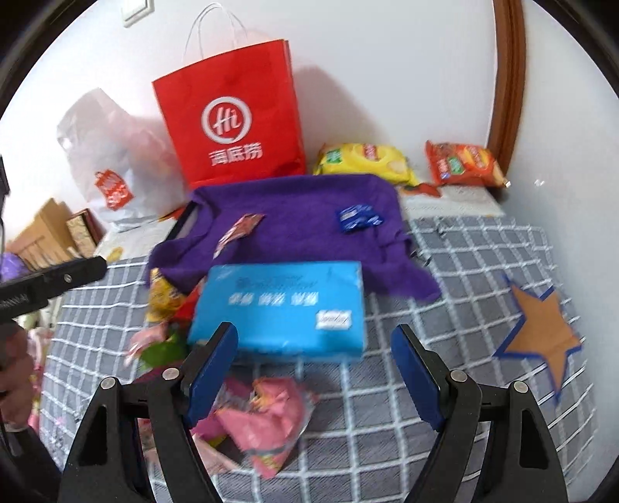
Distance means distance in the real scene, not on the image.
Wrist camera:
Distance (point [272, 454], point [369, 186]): 38 centimetres
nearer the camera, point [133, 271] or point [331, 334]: Point [331, 334]
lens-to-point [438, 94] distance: 37 centimetres
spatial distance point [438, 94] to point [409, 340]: 53 centimetres
